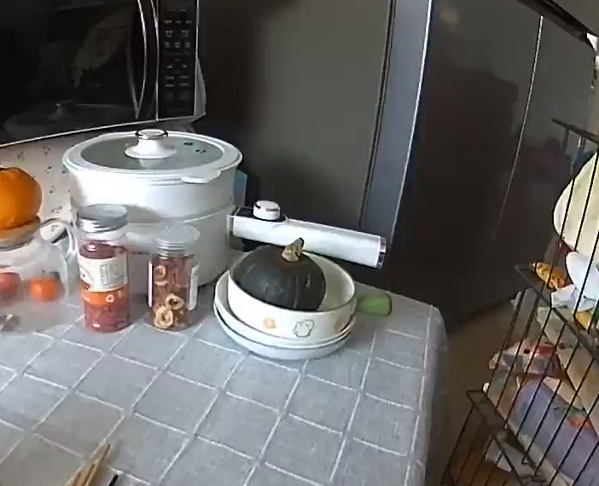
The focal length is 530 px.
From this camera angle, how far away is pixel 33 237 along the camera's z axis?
1.838ft

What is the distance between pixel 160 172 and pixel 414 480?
1.420 ft

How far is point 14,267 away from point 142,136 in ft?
0.779

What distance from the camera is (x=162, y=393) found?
0.511 metres

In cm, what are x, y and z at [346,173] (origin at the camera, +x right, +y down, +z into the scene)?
(8.4, -12.3, 91.2)

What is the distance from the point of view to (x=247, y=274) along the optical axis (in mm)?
584

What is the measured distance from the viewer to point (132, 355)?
55.9cm

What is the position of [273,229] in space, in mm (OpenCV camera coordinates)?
(-33, -17, 685)

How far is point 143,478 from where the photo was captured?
0.406m

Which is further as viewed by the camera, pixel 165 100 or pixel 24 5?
pixel 165 100

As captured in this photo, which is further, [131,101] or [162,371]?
[131,101]

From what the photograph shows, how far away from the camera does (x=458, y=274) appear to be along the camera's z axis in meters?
1.114

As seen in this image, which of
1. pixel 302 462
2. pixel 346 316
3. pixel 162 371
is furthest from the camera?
pixel 346 316

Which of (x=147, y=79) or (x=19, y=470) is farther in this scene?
(x=147, y=79)

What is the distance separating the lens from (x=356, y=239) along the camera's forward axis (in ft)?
2.246

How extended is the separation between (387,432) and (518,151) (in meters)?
0.807

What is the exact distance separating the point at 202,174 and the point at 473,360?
81.3cm

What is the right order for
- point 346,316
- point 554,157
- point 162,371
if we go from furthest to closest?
point 554,157 → point 346,316 → point 162,371

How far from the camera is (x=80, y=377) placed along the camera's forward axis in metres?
0.510

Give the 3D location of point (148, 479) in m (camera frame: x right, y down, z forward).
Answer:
(-0.128, 0.204, 0.407)

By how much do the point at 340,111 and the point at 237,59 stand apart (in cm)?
27.6

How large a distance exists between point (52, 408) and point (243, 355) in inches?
8.87

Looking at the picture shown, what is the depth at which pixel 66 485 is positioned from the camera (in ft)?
1.252
